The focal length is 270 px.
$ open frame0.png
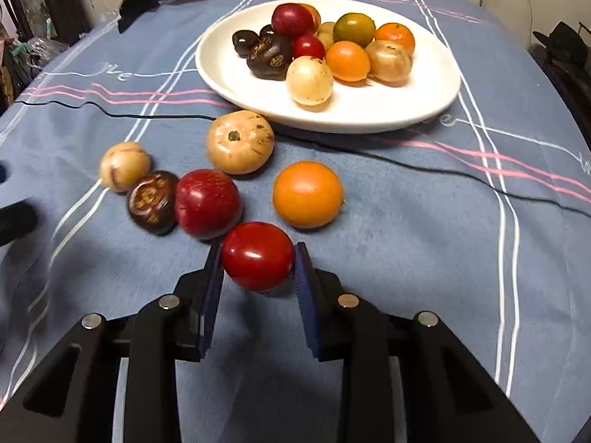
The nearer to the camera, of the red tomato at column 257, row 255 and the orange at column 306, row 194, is the red tomato.
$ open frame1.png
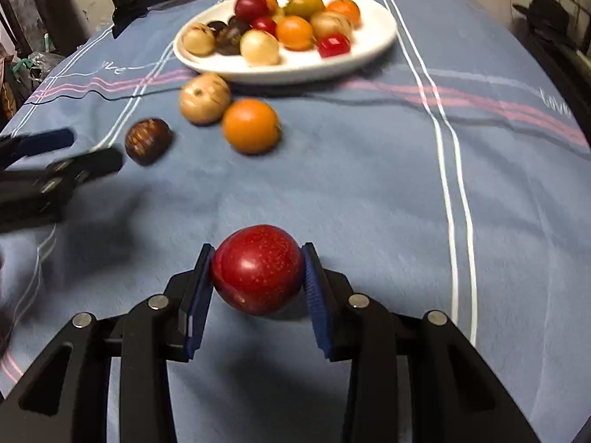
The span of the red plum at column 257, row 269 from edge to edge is 1.4 in.
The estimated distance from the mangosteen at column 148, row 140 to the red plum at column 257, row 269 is 6.1 in.
